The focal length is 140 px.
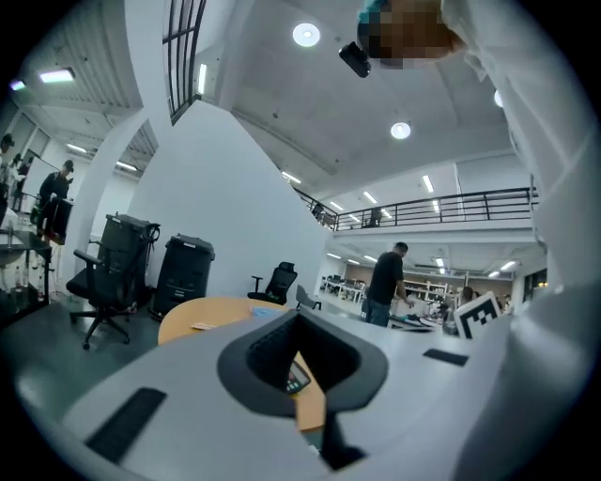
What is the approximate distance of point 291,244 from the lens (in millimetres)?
2780

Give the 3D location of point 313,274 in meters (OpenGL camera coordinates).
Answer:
(0.279, -0.786, -3.138)

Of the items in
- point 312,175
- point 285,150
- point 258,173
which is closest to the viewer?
point 258,173

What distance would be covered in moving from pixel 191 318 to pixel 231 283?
175.0 cm

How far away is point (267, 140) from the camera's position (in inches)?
192.62

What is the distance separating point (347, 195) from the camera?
678.1 cm

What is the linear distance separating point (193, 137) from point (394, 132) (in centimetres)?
416.5

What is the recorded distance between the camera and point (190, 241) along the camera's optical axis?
125.5 cm

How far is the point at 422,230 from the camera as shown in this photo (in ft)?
9.010

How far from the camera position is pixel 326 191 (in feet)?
21.034

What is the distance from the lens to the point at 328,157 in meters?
5.151

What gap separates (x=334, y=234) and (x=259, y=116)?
497.7 cm

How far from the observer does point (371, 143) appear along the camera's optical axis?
388.1 centimetres

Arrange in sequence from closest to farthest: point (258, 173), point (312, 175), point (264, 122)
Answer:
point (258, 173)
point (264, 122)
point (312, 175)

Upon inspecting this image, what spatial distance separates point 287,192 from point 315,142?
10.957ft

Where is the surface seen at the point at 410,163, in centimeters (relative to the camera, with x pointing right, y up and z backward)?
(342.5, 237.7, -344.1)

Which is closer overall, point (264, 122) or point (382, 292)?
point (382, 292)

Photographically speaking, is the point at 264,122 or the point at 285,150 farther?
the point at 285,150

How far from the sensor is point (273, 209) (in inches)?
100.07

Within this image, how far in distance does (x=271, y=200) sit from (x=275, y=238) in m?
0.695

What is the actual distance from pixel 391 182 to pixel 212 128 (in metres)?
6.166

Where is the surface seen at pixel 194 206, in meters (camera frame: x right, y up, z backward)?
(-1.532, 0.491, -1.744)
